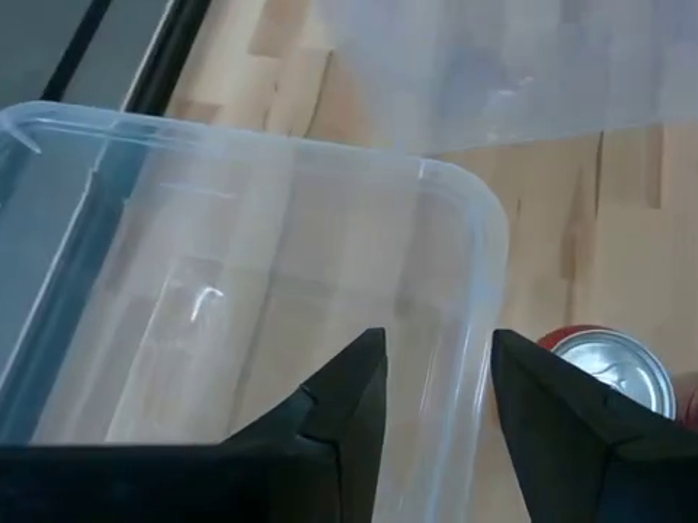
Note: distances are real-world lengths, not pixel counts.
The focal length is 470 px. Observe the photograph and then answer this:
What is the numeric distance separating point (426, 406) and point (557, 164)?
202 mm

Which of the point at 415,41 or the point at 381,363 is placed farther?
the point at 415,41

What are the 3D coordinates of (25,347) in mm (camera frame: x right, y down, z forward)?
(-235, 64, 367)

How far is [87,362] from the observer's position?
0.358m

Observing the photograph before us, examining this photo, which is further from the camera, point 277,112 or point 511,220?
point 277,112

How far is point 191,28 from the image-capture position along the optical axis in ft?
1.458

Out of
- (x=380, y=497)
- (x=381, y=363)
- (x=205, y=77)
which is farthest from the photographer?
(x=205, y=77)

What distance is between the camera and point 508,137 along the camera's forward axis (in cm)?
35.6

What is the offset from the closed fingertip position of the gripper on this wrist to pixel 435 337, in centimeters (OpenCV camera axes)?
(3.8, 3.2, 20.9)

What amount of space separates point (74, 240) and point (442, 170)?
319 millimetres

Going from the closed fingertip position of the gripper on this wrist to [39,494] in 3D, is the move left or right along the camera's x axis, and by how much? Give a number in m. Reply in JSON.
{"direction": "left", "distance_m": 0.045}

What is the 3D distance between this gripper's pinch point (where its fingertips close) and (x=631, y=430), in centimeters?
5.3

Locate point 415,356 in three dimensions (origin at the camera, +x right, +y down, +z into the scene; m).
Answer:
(0.045, 0.064, 0.315)

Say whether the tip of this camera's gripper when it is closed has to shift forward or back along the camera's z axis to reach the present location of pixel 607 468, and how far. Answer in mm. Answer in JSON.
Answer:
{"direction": "back", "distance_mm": 52}

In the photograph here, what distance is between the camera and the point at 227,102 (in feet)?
1.359

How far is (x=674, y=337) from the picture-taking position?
287 millimetres

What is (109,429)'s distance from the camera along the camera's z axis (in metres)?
0.339

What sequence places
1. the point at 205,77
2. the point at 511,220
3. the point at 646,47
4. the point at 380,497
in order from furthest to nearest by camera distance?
1. the point at 205,77
2. the point at 646,47
3. the point at 511,220
4. the point at 380,497

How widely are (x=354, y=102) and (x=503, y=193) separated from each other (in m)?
0.146

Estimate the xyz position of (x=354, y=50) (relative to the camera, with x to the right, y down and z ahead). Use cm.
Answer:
(0.5, -18.3, 41.0)

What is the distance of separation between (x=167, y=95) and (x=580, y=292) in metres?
0.375

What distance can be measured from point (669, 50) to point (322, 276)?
334 millimetres

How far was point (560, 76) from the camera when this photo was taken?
366 mm

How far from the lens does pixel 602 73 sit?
14.17 inches

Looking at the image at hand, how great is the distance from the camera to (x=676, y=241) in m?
0.306

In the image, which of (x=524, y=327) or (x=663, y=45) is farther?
(x=663, y=45)

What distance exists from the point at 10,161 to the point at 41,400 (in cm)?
19.0
